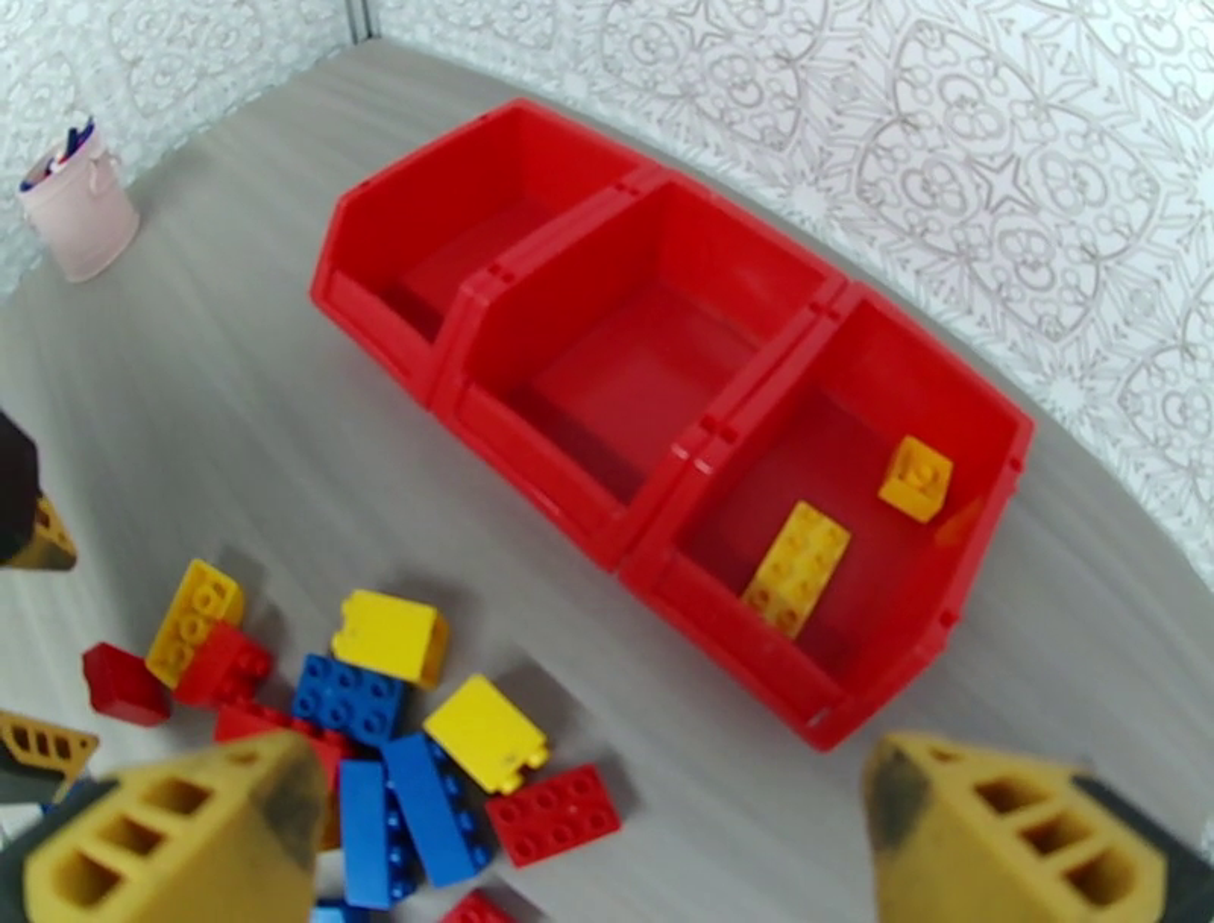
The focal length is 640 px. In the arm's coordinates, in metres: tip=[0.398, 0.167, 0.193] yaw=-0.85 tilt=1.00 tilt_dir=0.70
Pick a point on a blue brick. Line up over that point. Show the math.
Blue brick: pixel (452, 853)
Going straight down, the gripper lands at: (594, 791)
Gap right in the image: about -0.056 m
Gap up in the image: about -0.029 m
Image right, in the arm's axes = (cos(yaw), sin(yaw)) = (cos(-0.85), sin(-0.85)) = (0.660, -0.751)
Image up, in the arm's axes = (-sin(yaw), cos(yaw)) = (0.751, 0.660)
Move = gap right * image right + gap up * image up = -0.056 * (0.660, -0.751) + (-0.029) * (0.751, 0.660) = (-0.059, 0.023) m
Goal = tip + move = (0.398, 0.167) + (-0.059, 0.023) = (0.339, 0.190) m
Distance to move = sqrt((-0.059)^2 + 0.023^2) = 0.063 m
Already lined up (within 0.02 m)? 0.063 >= 0.02, so no
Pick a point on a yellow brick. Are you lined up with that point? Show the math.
Yellow brick: pixel (478, 726)
Going straight down, the gripper lands at: (594, 791)
Gap right in the image: about -0.047 m
Gap up in the image: about 0.025 m
Image right, in the arm's axes = (cos(yaw), sin(yaw)) = (cos(-0.85), sin(-0.85)) = (0.660, -0.751)
Image up, in the arm's axes = (-sin(yaw), cos(yaw)) = (0.751, 0.660)
Move = gap right * image right + gap up * image up = -0.047 * (0.660, -0.751) + 0.025 * (0.751, 0.660) = (-0.012, 0.052) m
Goal = tip + move = (0.398, 0.167) + (-0.012, 0.052) = (0.386, 0.219) m
Distance to move = sqrt((-0.012)^2 + 0.052^2) = 0.053 m
Lined up (within 0.02 m)? 0.053 >= 0.02, so no
